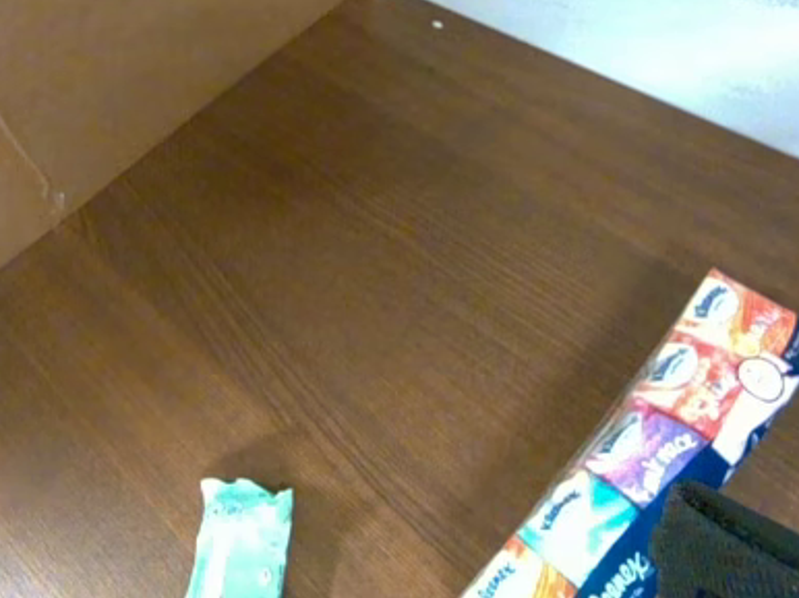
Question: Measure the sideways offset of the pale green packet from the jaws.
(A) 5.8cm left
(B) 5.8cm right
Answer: A

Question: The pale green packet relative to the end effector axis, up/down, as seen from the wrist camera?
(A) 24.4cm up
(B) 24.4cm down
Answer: B

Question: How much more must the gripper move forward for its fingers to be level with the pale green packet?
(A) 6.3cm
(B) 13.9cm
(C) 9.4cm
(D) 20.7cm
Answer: D

